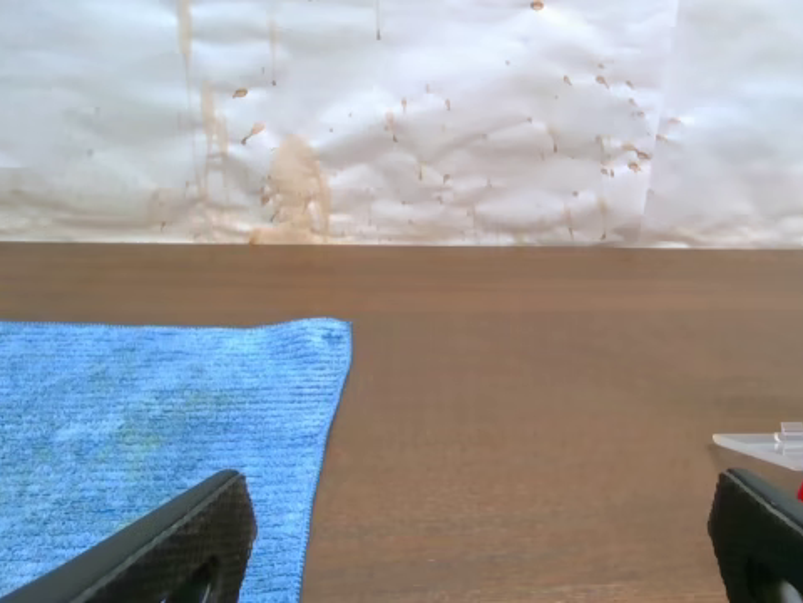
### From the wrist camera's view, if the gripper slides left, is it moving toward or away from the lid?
Away from.

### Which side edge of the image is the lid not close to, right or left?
Left.

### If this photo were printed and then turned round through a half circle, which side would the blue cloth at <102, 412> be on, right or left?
Right.

